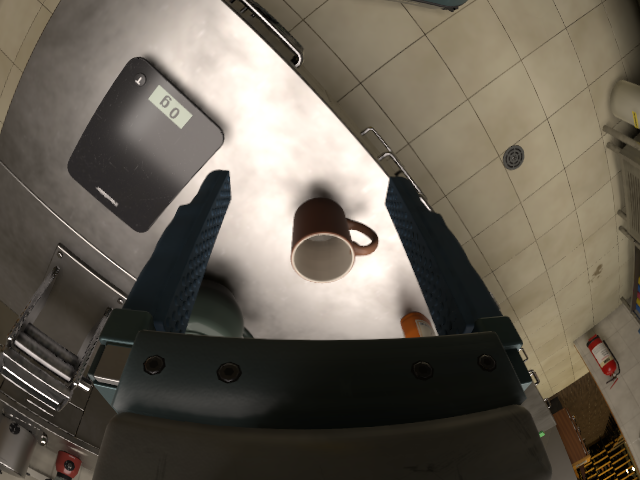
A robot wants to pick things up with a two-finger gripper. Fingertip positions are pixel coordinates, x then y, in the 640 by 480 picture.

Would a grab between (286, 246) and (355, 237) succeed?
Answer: Yes

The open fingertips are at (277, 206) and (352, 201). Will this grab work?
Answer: No

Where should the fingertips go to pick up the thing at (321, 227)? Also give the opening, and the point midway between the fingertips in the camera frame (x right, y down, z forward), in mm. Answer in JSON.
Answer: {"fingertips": [[286, 247], [355, 241]], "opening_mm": 90, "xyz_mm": [2, 6, 424]}

